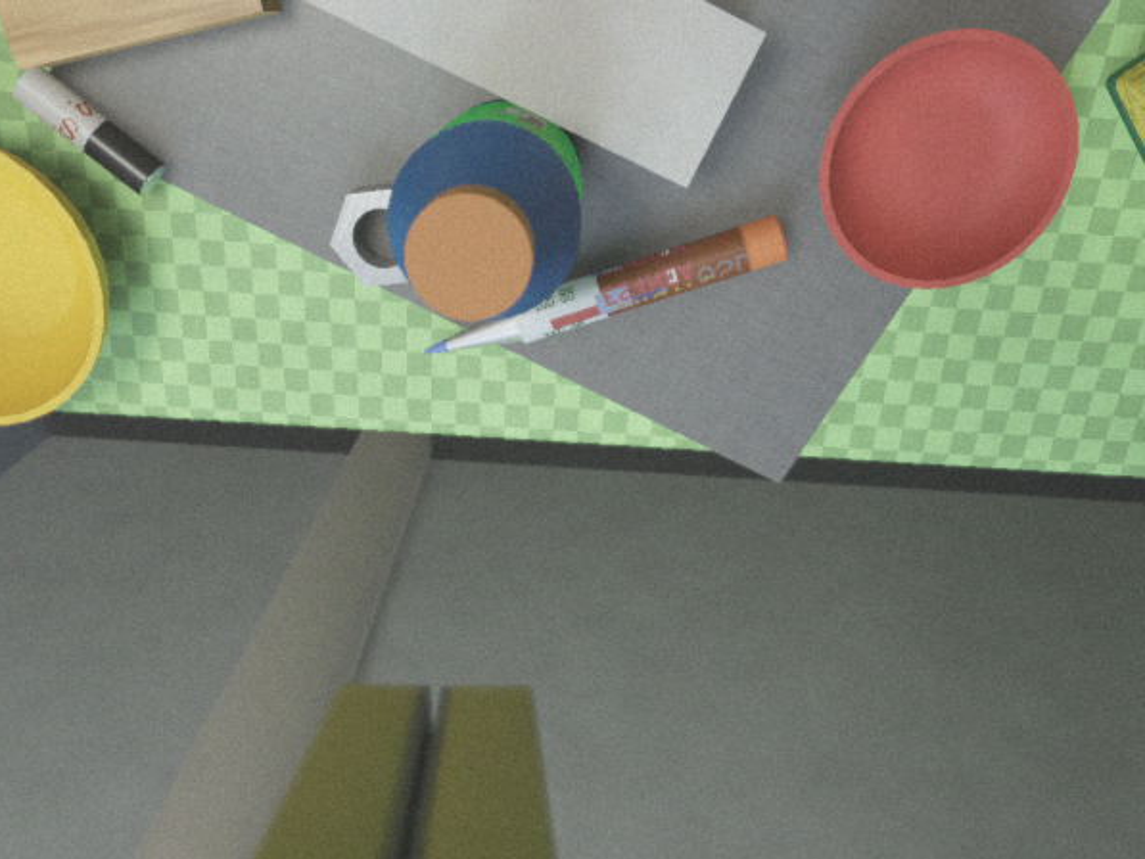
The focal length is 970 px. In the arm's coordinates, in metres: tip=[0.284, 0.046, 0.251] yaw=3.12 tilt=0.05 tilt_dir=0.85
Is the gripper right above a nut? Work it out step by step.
Nut: pixel (355, 240)
Where the gripper would land: (532, 288)
Error right in the image ≈ -0.066 m
Error up in the image ≈ -0.006 m, ignoring height (the point only appears above the landing spot because of the viewpoint)
Image right, in the arm's axes = (cos(yaw), sin(yaw)) = (cos(3.12), sin(3.12)) = (-1.000, 0.022)
Image up, in the arm's axes = (-sin(yaw), cos(yaw)) = (-0.022, -1.000)
Move = error right × image right + error up × image up = -0.066 × (-1.000, 0.022) + (-0.006) × (-0.022, -1.000) = (0.066, 0.005) m
Target = tip + move = (0.284, 0.046) + (0.066, 0.005) = (0.350, 0.051) m
Distance to move = √(0.066² + 0.005²) = 0.066 m
Lined up (within 0.02 m)? 0.066 ≥ 0.02, so no
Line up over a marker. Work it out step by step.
Marker: pixel (633, 284)
Where the gripper would land: (532, 288)
Error right in the image ≈ 0.031 m
Error up in the image ≈ -0.020 m
Image right, in the arm's axes = (cos(yaw), sin(yaw)) = (cos(3.12), sin(3.12)) = (-1.000, 0.022)
Image up, in the arm's axes = (-sin(yaw), cos(yaw)) = (-0.022, -1.000)
Move = error right × image right + error up × image up = 0.031 × (-1.000, 0.022) + (-0.020) × (-0.022, -1.000) = (-0.031, 0.021) m
Target = tip + move = (0.284, 0.046) + (-0.031, 0.021) = (0.253, 0.067) m
Distance to move = √((-0.031)² + 0.021²) = 0.037 m
Lined up before the move (within 0.02 m)? 0.037 ≥ 0.02, so no
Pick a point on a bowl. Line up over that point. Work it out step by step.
Bowl: pixel (948, 158)
Where the gripper would land: (532, 288)
Error right in the image ≈ 0.136 m
Error up in the image ≈ 0.022 m
Image right, in the arm's axes = (cos(yaw), sin(yaw)) = (cos(3.12), sin(3.12)) = (-1.000, 0.022)
Image up, in the arm's axes = (-sin(yaw), cos(yaw)) = (-0.022, -1.000)
Move = error right × image right + error up × image up = 0.136 × (-1.000, 0.022) + 0.022 × (-0.022, -1.000) = (-0.136, -0.019) m
Target = tip + move = (0.284, 0.046) + (-0.136, -0.019) = (0.148, 0.027) m
Distance to move = √((-0.136)² + (-0.019)²) = 0.137 m
Lined up before the move (within 0.02 m)? 0.137 ≥ 0.02, so no
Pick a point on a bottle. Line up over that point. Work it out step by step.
Bottle: pixel (486, 211)
Where the gripper would land: (532, 288)
Error right in the image ≈ -0.010 m
Error up in the image ≈ 0.024 m
Image right, in the arm's axes = (cos(yaw), sin(yaw)) = (cos(3.12), sin(3.12)) = (-1.000, 0.022)
Image up, in the arm's axes = (-sin(yaw), cos(yaw)) = (-0.022, -1.000)
Move = error right × image right + error up × image up = -0.010 × (-1.000, 0.022) + 0.024 × (-0.022, -1.000) = (0.009, -0.024) m
Target = tip + move = (0.284, 0.046) + (0.009, -0.024) = (0.293, 0.022) m
Distance to move = √(0.009² + (-0.024)²) = 0.026 m
Lined up before the move (within 0.02 m)? 0.026 ≥ 0.02, so no
